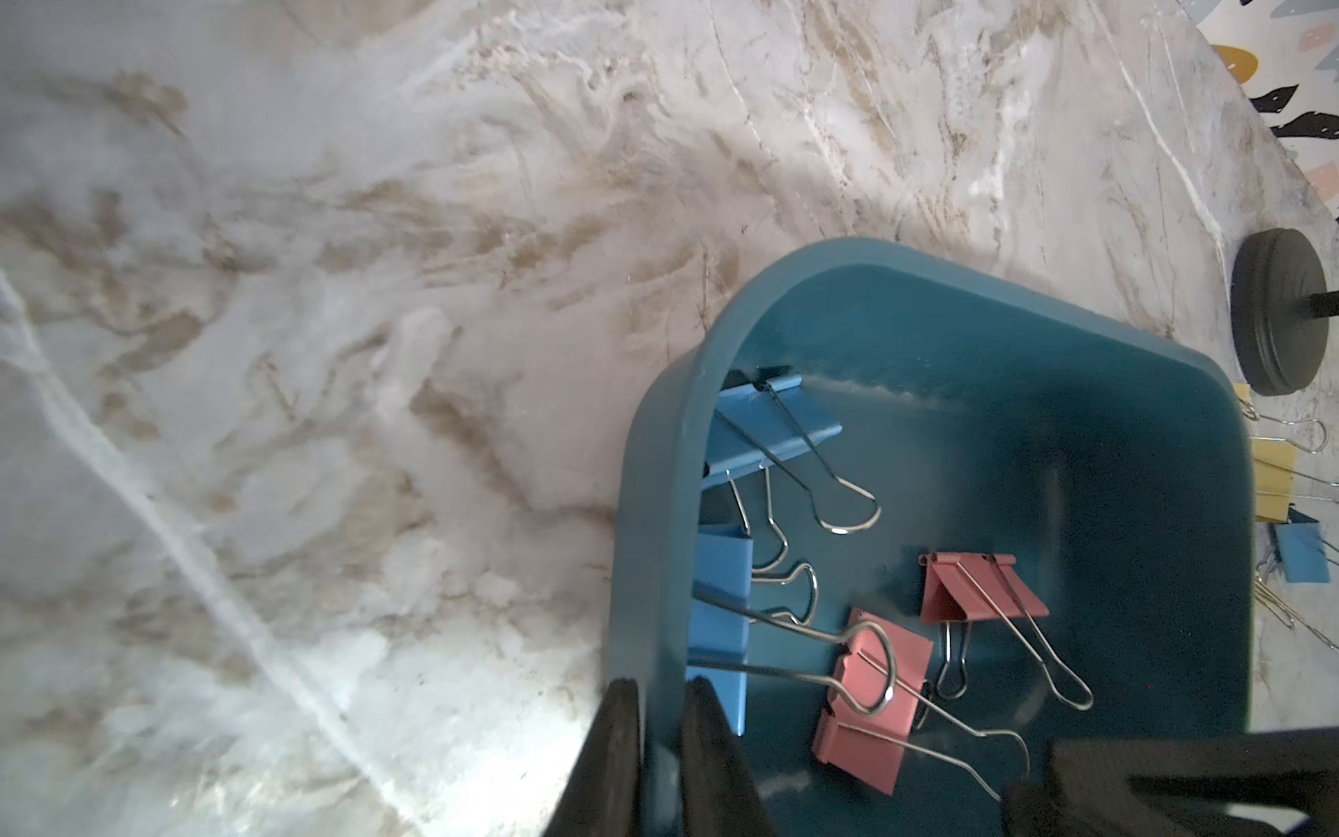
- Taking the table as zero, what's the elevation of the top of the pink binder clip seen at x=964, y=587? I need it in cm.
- 1.8 cm
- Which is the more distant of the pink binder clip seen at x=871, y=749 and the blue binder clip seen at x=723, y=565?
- The pink binder clip
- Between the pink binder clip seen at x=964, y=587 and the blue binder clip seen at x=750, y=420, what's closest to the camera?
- The blue binder clip
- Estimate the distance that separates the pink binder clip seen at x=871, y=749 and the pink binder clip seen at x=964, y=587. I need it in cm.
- 7.2 cm
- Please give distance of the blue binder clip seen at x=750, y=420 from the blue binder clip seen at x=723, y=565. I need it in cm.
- 4.5 cm
